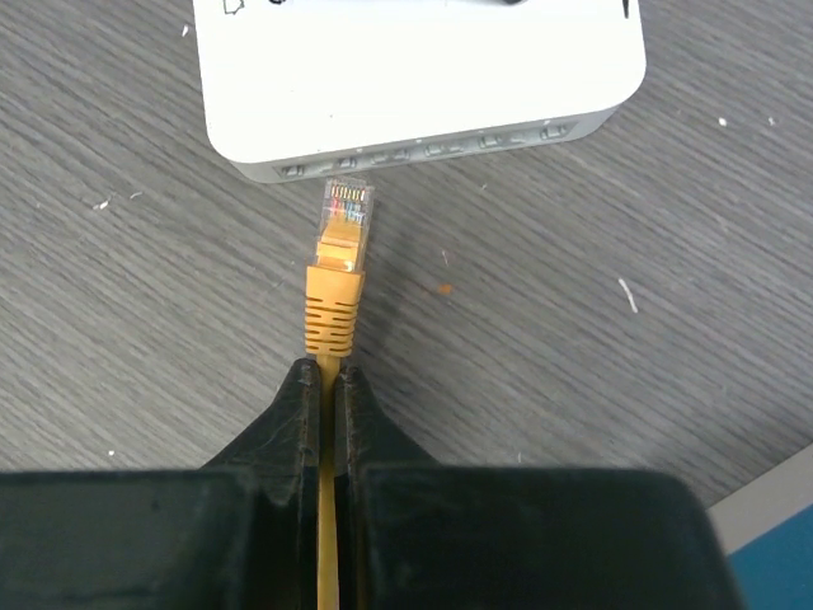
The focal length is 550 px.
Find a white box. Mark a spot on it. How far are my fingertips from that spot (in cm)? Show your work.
Where the fingertips would meet: pixel (330, 378), depth ≈ 14.9 cm
White box: pixel (353, 85), depth ≈ 12.8 cm
Forward = object depth - fingertip depth = 12.8 - 14.9 = -2.1 cm
Right of the fingertips ≈ 0.6 cm
Down from the fingertips ≈ -7.1 cm
Distance = √(forward² + right² + down²) = √((-2.1)² + 0.6² + (-7.1)²) = 7.4 cm
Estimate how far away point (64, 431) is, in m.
0.161
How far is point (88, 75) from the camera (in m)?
0.161
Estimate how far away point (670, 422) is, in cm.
14.2
